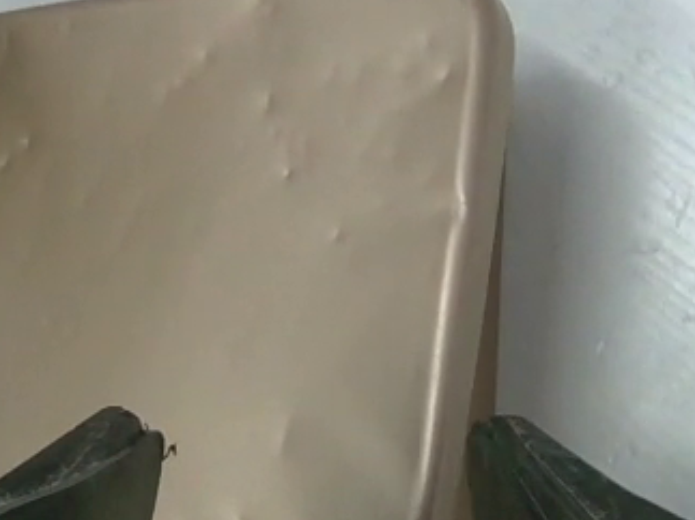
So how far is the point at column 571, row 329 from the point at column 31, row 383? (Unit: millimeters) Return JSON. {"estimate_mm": 134}
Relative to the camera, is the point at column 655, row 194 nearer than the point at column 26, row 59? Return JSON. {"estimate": true}
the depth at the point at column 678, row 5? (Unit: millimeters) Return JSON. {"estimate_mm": 226}
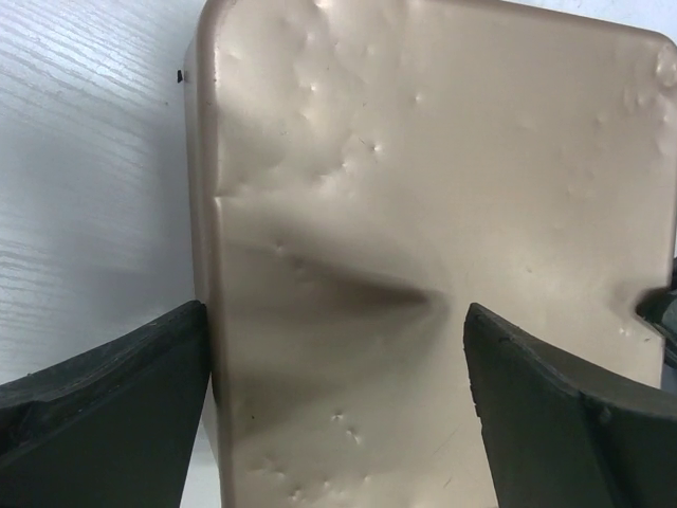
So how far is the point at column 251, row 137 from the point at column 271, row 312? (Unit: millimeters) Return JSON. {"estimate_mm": 49}
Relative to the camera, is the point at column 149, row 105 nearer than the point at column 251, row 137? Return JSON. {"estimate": false}
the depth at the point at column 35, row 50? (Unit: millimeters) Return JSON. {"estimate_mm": 145}
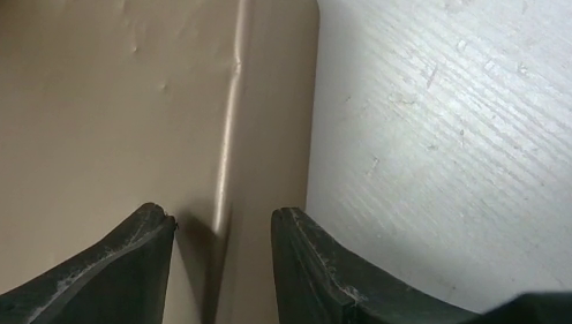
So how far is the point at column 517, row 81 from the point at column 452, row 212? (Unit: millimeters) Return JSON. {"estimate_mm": 48}
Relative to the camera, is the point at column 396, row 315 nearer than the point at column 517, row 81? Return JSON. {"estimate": true}
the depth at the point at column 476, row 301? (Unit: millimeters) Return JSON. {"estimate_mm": 173}
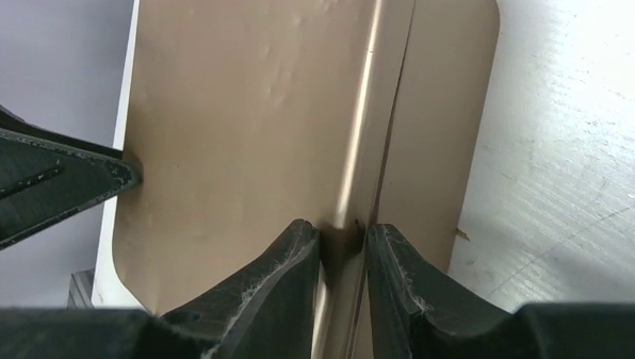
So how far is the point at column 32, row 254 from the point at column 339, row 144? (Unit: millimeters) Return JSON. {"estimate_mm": 557}
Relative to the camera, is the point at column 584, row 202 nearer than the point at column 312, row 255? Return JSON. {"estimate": false}
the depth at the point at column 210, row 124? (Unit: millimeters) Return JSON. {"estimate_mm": 196}
